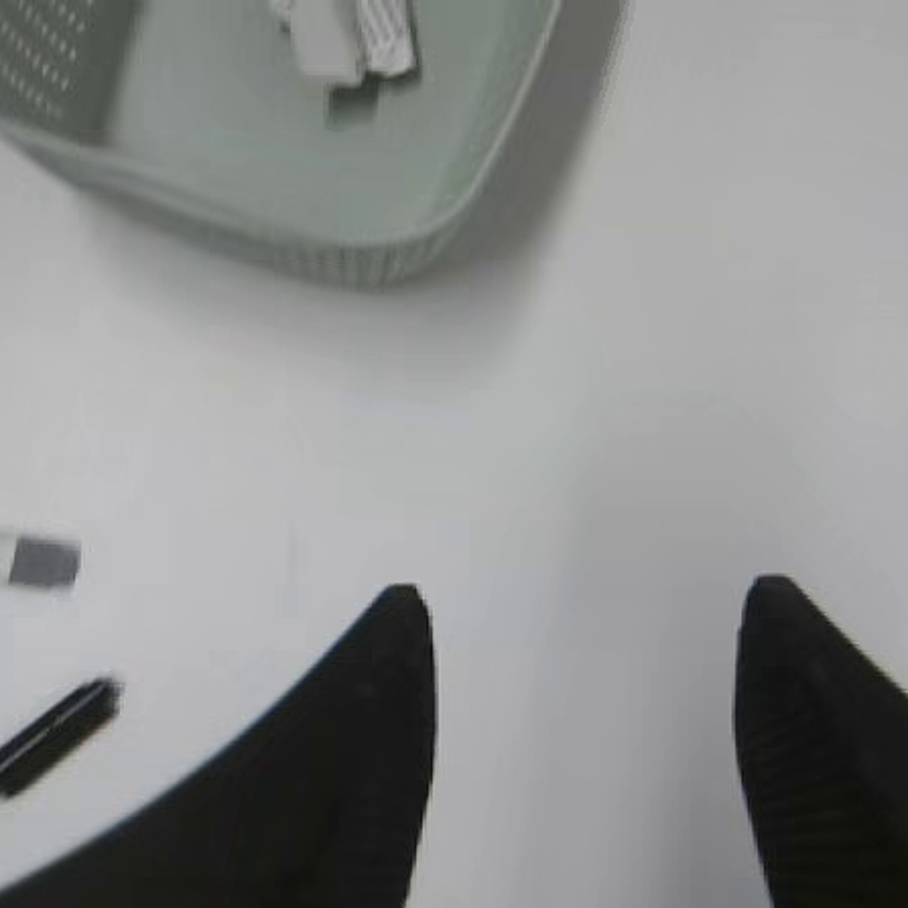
Q: how far sideways is the eraser at column 9, row 553 from the tool tip
A. 17.1 centimetres to the left
B. 17.1 centimetres to the right
A: A
Q: What forward distance along the gripper's axis separates the fingertips from the eraser at column 9, row 553?
A. 16.5 centimetres
B. 54.4 centimetres
C. 30.0 centimetres
D. 98.7 centimetres
A: A
